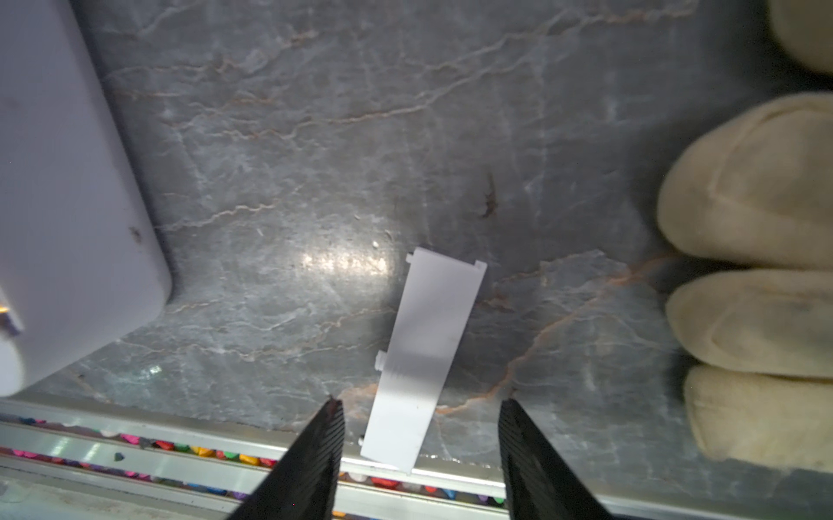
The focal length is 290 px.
Operator: The thin white plastic strip — how wide is it in reality? Tell me briefly.
Robot: About 2.4 centimeters across.
